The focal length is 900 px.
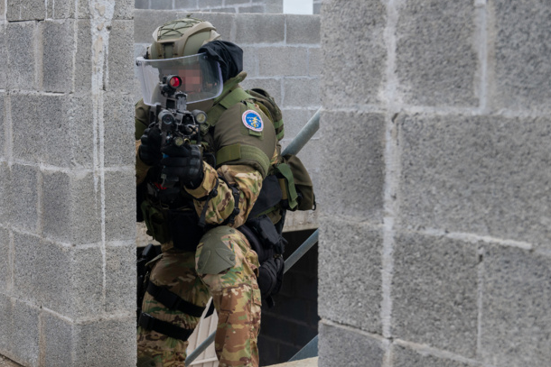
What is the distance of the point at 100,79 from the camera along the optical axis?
3.64 m

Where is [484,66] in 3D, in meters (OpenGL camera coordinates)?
(0.46, 0.26, -1.98)

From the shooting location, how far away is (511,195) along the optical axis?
195 centimetres

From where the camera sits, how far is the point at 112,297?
12.5 ft

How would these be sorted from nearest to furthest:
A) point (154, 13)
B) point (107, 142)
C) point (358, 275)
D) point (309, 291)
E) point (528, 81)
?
point (528, 81)
point (358, 275)
point (107, 142)
point (154, 13)
point (309, 291)

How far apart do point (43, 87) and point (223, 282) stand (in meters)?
1.16

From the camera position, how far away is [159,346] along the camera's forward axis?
4.54m

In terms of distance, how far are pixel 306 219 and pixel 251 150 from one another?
11.0ft

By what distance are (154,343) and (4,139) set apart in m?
1.26

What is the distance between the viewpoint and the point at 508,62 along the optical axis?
1.93m

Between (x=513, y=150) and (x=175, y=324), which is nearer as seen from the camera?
(x=513, y=150)

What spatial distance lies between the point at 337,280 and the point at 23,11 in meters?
2.22

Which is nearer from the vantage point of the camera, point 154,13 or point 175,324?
point 175,324

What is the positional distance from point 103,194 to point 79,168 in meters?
0.16

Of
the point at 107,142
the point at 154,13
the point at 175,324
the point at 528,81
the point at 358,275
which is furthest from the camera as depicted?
the point at 154,13

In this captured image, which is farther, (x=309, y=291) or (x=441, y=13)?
(x=309, y=291)

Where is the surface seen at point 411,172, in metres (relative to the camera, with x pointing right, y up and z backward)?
(0.33, 0.03, -2.16)

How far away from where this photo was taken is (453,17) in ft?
6.68

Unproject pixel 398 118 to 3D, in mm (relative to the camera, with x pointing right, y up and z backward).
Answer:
(298, 157, -2180)

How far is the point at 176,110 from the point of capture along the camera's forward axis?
3.80m

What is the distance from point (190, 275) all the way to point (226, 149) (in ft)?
2.47

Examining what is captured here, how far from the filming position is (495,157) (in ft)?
6.47

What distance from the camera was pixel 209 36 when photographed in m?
4.40
